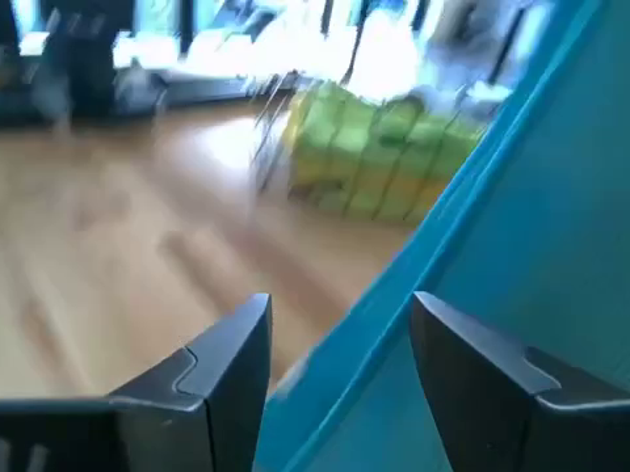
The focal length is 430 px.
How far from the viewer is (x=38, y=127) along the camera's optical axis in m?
0.453

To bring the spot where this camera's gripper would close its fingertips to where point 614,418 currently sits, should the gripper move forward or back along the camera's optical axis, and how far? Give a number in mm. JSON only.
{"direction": "back", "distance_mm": 64}

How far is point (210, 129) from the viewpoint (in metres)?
0.525

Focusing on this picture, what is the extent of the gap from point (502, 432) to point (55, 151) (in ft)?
1.551

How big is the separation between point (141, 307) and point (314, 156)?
0.208 meters

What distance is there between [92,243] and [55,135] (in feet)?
0.645

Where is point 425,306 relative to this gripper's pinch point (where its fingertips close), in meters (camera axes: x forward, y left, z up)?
(-0.014, -0.016, 0.004)

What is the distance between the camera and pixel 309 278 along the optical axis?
33.8 centimetres

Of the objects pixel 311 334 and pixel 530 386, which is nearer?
pixel 530 386

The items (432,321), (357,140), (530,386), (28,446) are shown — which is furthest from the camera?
(357,140)

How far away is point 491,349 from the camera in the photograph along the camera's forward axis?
0.074 metres

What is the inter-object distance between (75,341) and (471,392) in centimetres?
25.1

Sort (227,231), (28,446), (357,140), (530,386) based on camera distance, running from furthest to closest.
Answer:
1. (357,140)
2. (227,231)
3. (530,386)
4. (28,446)

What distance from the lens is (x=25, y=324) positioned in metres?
0.256

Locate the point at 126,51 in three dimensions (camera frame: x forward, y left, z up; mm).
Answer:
(510, 228, 223)

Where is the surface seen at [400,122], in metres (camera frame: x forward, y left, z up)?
(0.439, -0.088, 0.116)

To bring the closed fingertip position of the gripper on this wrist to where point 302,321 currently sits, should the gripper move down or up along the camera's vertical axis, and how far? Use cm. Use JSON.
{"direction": "down", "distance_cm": 4.1}

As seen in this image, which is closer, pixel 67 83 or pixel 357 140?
pixel 357 140

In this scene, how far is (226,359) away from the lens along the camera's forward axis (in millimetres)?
69

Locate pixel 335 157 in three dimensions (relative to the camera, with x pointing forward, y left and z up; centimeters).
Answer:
(40.1, -1.9, 7.3)

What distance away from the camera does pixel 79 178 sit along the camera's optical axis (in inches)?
15.40

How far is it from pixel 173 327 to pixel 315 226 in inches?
6.60

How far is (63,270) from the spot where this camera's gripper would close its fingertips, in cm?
26.5

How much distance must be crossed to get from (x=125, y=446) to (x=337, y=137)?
395mm

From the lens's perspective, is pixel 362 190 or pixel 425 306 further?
pixel 362 190

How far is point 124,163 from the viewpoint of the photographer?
1.400 ft

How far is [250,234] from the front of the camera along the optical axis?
1.215 ft
